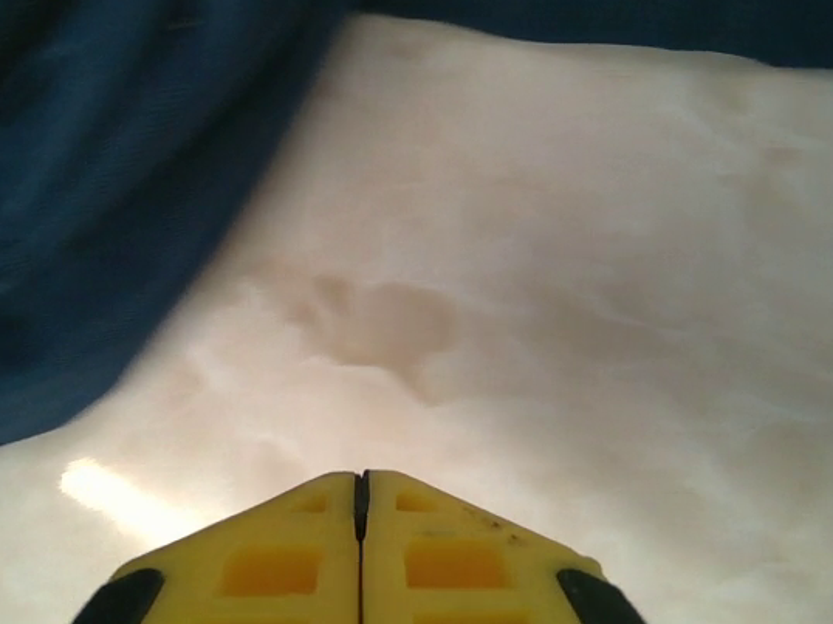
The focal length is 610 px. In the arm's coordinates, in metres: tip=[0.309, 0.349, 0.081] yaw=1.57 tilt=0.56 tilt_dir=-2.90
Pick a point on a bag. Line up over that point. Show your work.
Bag: at (51, 129)
Where the gripper would land: (400, 431)
Gap right in the picture ≈ -0.062 m
Gap up in the picture ≈ 0.066 m
Picture right, in the arm's axes = (cos(yaw), sin(yaw)) = (cos(1.57), sin(1.57)) = (0.001, 1.000)
Picture up, in the arm's axes = (-sin(yaw), cos(yaw)) = (-1.000, 0.001)
Move = gap right · picture right + gap up · picture up = -0.062 · (0.001, 1.000) + 0.066 · (-1.000, 0.001) = (-0.066, -0.062) m
Goal = tip + move = (0.309, 0.349) + (-0.066, -0.062) = (0.243, 0.287) m
Length of the move = √((-0.066)² + (-0.062)²) = 0.091 m
Lined up before the move (within 0.02 m)? 0.091 ≥ 0.02, so no
